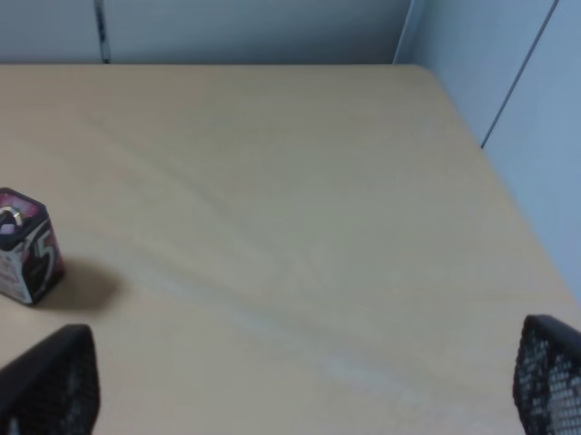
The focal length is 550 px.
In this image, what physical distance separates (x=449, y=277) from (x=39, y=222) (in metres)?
0.335

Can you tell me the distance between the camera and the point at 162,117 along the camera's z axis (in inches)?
23.16

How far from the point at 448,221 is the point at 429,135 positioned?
0.439 feet

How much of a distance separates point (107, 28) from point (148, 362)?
0.412 m

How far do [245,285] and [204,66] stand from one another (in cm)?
32.1

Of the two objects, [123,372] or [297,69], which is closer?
[123,372]

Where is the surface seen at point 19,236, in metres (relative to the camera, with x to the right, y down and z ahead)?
(-0.179, 0.012, 0.366)

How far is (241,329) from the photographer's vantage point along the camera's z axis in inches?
16.83

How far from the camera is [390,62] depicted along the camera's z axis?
31.21 inches

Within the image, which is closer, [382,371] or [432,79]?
[382,371]

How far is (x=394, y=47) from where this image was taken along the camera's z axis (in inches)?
30.54

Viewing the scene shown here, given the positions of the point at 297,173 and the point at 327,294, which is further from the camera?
the point at 297,173

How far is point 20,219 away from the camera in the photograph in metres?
0.373

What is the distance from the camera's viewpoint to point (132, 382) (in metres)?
0.387

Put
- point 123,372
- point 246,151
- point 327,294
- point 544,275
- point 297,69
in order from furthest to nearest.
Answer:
1. point 297,69
2. point 246,151
3. point 544,275
4. point 327,294
5. point 123,372

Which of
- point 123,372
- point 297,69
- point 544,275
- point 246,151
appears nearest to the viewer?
point 123,372

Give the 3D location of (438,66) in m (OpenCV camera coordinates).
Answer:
(0.187, -0.195, 0.713)

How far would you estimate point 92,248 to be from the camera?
45.9cm

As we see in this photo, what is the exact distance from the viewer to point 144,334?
41.3 centimetres

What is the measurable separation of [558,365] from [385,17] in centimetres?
70.8

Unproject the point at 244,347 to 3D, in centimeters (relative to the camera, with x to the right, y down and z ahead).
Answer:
(-3.6, 9.7, 41.7)

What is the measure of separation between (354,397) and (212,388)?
10.2cm

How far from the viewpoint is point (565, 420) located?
0.300ft
